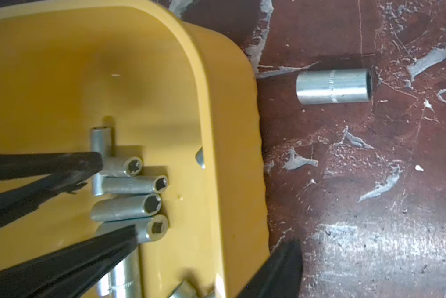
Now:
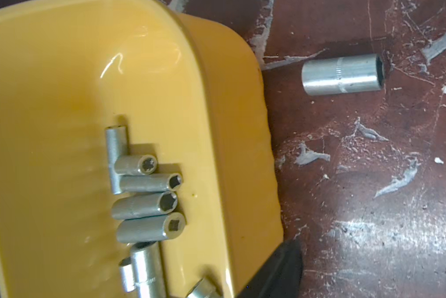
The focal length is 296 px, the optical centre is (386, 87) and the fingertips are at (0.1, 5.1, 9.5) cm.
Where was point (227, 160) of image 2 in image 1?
[224, 161]
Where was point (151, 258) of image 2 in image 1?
[130, 261]
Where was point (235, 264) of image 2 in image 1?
[228, 264]
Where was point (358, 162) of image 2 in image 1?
[345, 168]
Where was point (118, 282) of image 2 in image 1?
[92, 286]
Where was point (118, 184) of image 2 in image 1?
[100, 186]
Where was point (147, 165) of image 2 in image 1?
[133, 167]
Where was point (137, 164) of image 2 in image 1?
[123, 165]
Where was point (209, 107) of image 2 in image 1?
[211, 111]
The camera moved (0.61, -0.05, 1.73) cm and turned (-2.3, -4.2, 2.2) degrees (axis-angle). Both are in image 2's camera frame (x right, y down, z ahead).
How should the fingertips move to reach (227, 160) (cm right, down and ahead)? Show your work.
In image 1: (224, 161)
Lens distortion: small
With the camera's turn undone = (224, 161) rotated by (2.3, 4.2, -2.2) degrees = (255, 152)
Parallax in x = 255 - 227 = 28 px
Pixels from centre = 255 - 386 = -131 px
Depth = (focal length × move right - pixels from centre × move ahead) / parallax = (296 × 0.61 - (-131) × 1.73) / 28 = (180.56 - (-226.63)) / 28 = 407.19 / 28 = 14.5 cm
Right of the camera ≈ -7.8 cm
Down from the camera ≈ 3.3 cm
Offset = (right, down, depth) - fingertips = (-7.8, 3.3, 14.5) - (0.1, 5.1, 9.5) = (-7.9, -1.8, 5.0) cm
Is that point where the fingertips would close? no
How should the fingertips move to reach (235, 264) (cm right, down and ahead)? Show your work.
In image 1: (228, 264)
Lens distortion: small
With the camera's turn undone = (228, 264) rotated by (2.3, 4.2, -2.2) degrees = (264, 248)
Parallax in x = 264 - 235 = 29 px
Pixels from centre = 264 - 386 = -122 px
Depth = (focal length × move right - pixels from centre × move ahead) / parallax = (296 × 0.61 - (-122) × 1.73) / 29 = (180.56 - (-211.06)) / 29 = 391.62 / 29 = 13.5 cm
Right of the camera ≈ -6.9 cm
Down from the camera ≈ 7.5 cm
Offset = (right, down, depth) - fingertips = (-6.9, 7.5, 13.5) - (0.1, 5.1, 9.5) = (-7.0, 2.4, 4.0) cm
Is that point where the fingertips would close? no
